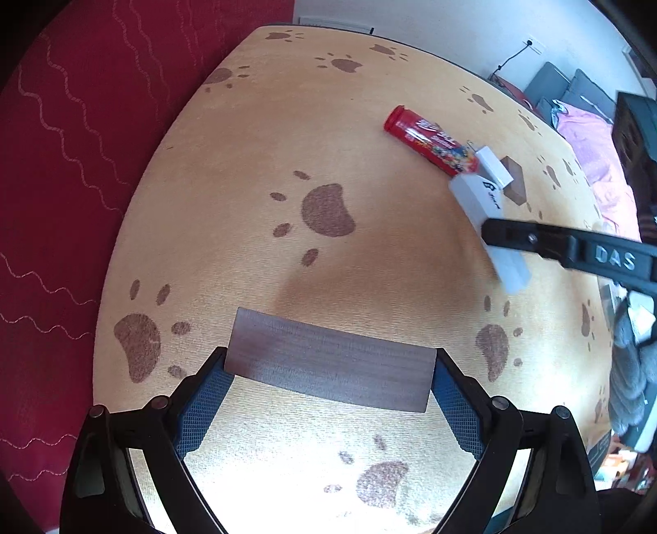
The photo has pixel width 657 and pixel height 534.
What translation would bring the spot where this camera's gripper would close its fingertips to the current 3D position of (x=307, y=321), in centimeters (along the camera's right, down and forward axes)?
(-1.3, -0.9, 1.9)

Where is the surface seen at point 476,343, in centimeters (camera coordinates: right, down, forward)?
(11.1, 4.9, 16.4)

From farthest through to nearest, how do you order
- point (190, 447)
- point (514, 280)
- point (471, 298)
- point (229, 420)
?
point (471, 298) → point (514, 280) → point (229, 420) → point (190, 447)

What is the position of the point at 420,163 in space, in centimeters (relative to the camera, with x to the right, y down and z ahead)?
(8.2, -10.4, 20.0)

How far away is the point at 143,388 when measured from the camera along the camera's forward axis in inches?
4.70

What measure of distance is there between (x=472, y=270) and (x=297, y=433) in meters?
0.17

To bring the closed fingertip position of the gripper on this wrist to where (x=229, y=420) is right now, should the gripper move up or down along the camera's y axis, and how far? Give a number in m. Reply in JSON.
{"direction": "down", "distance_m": 0.049}

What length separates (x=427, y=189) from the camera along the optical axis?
0.630ft

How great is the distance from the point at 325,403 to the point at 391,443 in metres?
0.05

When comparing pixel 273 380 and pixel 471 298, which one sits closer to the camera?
pixel 273 380

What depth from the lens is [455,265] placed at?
0.18m

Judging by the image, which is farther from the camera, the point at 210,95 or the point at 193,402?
the point at 210,95

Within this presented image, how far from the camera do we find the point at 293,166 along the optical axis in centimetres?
17.8

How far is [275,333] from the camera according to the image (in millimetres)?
101

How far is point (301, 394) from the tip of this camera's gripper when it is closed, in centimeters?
3.7

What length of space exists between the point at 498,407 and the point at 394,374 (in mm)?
45

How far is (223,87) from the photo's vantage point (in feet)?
0.65

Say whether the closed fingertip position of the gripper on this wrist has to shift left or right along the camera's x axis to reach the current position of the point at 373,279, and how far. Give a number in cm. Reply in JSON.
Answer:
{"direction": "right", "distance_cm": 2.9}

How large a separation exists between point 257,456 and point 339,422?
0.06 m

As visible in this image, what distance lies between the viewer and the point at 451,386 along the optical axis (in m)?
0.08

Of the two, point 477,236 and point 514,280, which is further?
point 477,236

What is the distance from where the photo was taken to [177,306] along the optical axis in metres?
0.14

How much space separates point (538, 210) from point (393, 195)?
0.21 meters

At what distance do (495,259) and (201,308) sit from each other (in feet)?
0.66

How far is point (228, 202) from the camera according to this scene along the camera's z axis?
0.16 meters

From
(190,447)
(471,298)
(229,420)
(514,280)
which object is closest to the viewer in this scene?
(190,447)

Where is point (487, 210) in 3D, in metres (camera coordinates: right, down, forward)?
(0.123, -0.053, 0.165)
